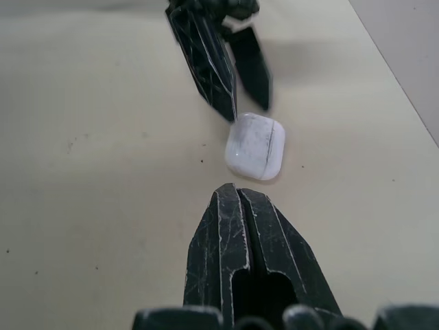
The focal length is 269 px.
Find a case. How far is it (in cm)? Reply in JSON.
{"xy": [256, 146], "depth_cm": 21.1}
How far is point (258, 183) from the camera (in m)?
0.200
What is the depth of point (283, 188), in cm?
20.1
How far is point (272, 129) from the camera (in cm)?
21.8
